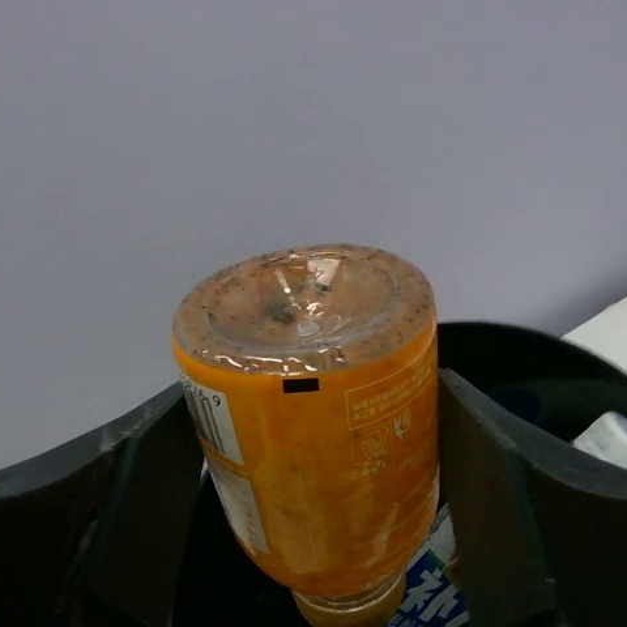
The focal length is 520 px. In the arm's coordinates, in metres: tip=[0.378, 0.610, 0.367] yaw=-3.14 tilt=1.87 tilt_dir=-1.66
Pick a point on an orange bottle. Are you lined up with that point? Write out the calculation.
Orange bottle: pixel (312, 419)
Where the gripper would land if lowered straight down: (322, 384)
Offset right in the image ≈ 0.006 m
Offset up in the image ≈ -0.037 m
Image right, in the arm's axes = (cos(yaw), sin(yaw)) = (cos(-3.14), sin(-3.14)) = (-1.000, -0.002)
Image up, in the arm's axes = (-sin(yaw), cos(yaw)) = (0.002, -1.000)
Move = offset right × image right + offset up × image up = 0.006 × (-1.000, -0.002) + (-0.037) × (0.002, -1.000) = (-0.006, 0.037) m
Goal = tip + move = (0.378, 0.610) + (-0.006, 0.037) = (0.372, 0.647) m
Length of the move = √((-0.006)² + 0.037²) = 0.037 m
Lined up (within 0.02 m)? 0.037 ≥ 0.02, so no
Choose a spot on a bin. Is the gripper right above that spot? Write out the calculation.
Bin: pixel (547, 352)
Where the gripper would land if lowered straight down: (322, 384)
Offset right in the image ≈ 0.085 m
Offset up in the image ≈ 0.081 m
Image right, in the arm's axes = (cos(yaw), sin(yaw)) = (cos(-3.14), sin(-3.14)) = (-1.000, -0.002)
Image up, in the arm's axes = (-sin(yaw), cos(yaw)) = (0.002, -1.000)
Move = offset right × image right + offset up × image up = 0.085 × (-1.000, -0.002) + 0.081 × (0.002, -1.000) = (-0.085, -0.081) m
Goal = tip + move = (0.378, 0.610) + (-0.085, -0.081) = (0.293, 0.529) m
Length of the move = √((-0.085)² + (-0.081)²) = 0.117 m
Lined up (within 0.02 m)? 0.117 ≥ 0.02, so no
